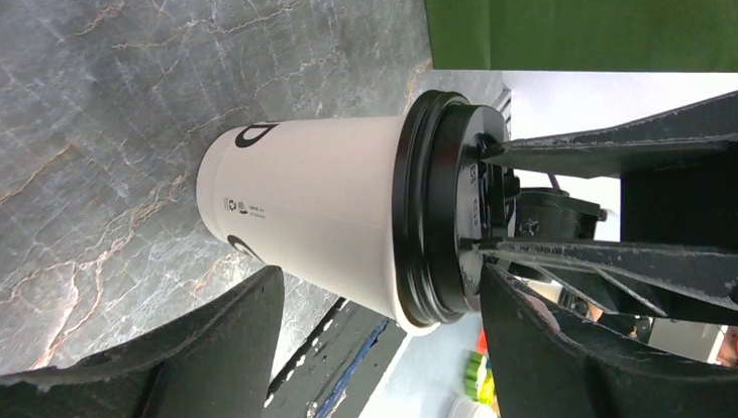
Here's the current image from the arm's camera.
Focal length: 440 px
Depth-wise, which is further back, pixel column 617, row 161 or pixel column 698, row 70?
pixel column 698, row 70
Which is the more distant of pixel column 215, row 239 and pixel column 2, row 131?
pixel column 215, row 239
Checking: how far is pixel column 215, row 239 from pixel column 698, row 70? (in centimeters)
34.4
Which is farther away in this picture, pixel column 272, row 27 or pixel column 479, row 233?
pixel column 272, row 27
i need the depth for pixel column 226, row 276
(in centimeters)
22.4
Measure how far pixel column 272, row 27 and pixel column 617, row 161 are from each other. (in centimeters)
17.5
